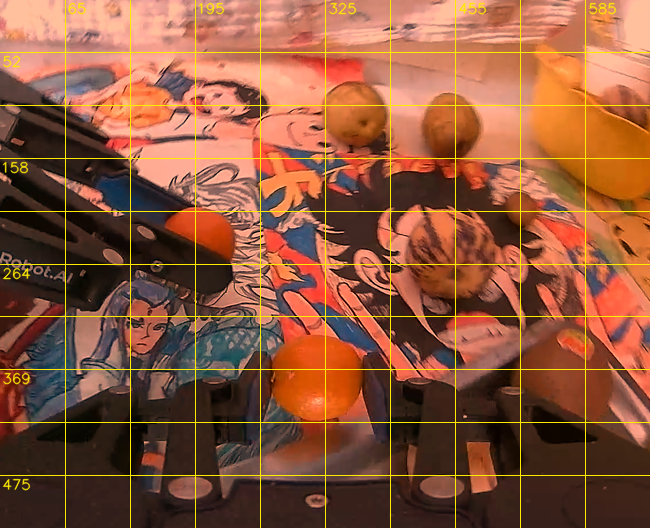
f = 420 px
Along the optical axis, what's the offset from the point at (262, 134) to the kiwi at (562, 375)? -15.9 cm
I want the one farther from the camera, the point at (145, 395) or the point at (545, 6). The point at (545, 6)
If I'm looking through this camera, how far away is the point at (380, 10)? 35.9 cm
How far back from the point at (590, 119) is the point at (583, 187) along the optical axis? 6.5 cm
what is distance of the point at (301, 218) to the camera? 26.8 cm
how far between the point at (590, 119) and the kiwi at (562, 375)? 27.2 cm
